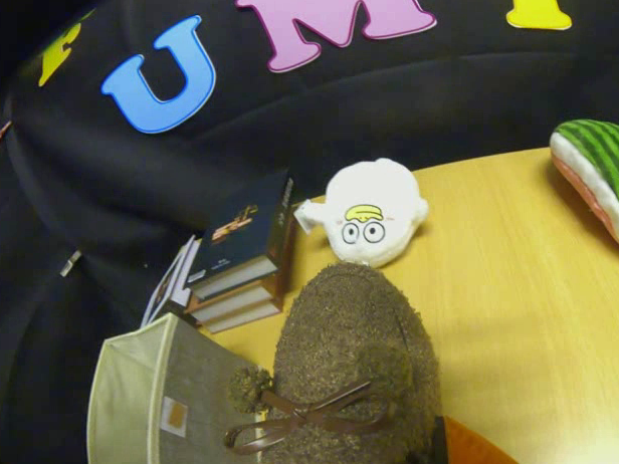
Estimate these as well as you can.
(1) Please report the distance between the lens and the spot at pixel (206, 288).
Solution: Roughly 49.7 cm.
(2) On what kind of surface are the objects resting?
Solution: A light wood-toned tabletop.
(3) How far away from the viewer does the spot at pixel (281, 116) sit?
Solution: Roughly 73.8 cm.
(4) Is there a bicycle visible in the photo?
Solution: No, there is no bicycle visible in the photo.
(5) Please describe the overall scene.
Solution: A light wood-toned surface holds a brown fuzzy item with a bow, a white plush toy with a cartoon face, a stack of books, and a beige fabric container. Part of a green, white and reddish item resembling a watermelon slice is visible at the right edge. Behind them hangs a dark backdrop decorated with large colorful letters.
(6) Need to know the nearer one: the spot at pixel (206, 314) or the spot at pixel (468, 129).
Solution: The spot at pixel (206, 314).
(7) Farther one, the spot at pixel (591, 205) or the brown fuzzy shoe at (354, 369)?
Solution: The spot at pixel (591, 205).
